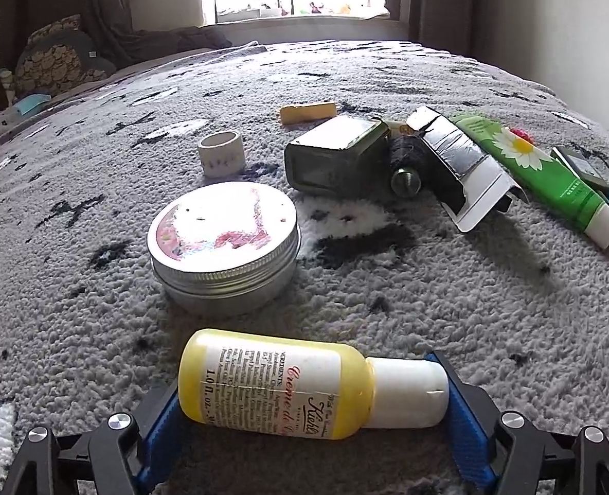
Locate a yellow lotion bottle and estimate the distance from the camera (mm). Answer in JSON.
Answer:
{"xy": [284, 390], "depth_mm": 78}

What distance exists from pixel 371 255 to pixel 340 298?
0.101 ft

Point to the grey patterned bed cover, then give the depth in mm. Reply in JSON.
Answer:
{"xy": [497, 313], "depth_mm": 120}

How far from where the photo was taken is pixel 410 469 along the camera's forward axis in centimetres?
7.6

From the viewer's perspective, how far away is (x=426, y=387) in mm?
83

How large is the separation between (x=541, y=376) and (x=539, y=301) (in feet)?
0.14

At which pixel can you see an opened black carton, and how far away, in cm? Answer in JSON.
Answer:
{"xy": [464, 174], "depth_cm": 17.1}

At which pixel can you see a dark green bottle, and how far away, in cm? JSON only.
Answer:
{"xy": [335, 156], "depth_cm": 17.6}

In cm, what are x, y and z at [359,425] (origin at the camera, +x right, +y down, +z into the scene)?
(1.6, 5.2, 8.1)

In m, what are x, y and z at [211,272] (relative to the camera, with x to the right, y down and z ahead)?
(-0.034, 0.009, 0.111)

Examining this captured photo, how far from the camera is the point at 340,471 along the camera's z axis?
0.08 m

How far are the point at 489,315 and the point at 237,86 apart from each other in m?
0.46

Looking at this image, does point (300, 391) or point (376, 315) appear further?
point (376, 315)

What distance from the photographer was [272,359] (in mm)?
82

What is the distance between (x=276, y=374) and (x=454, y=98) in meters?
0.45

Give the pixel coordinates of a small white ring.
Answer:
(220, 153)

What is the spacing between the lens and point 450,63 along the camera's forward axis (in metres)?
0.60

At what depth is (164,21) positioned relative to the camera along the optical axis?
45.66 inches

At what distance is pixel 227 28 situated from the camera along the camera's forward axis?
1.25m

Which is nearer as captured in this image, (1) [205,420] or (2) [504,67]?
(1) [205,420]

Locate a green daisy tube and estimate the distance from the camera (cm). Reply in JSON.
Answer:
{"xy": [543, 174], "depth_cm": 17.9}

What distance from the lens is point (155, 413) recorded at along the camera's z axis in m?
0.07

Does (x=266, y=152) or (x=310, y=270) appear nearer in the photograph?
(x=310, y=270)
